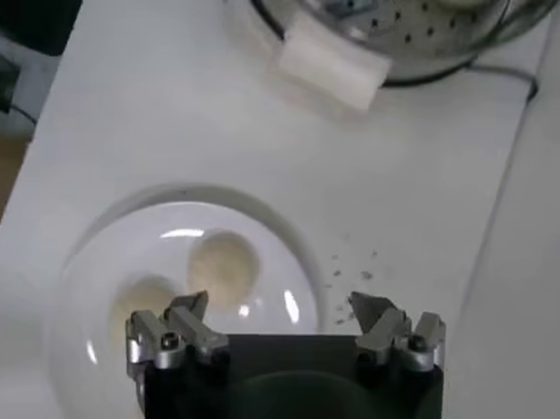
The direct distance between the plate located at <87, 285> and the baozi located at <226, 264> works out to 0.158 meters.
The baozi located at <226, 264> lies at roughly 0.444 meters from the camera.
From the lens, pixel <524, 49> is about 0.521 meters away.
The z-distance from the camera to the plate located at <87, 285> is 0.410 meters.
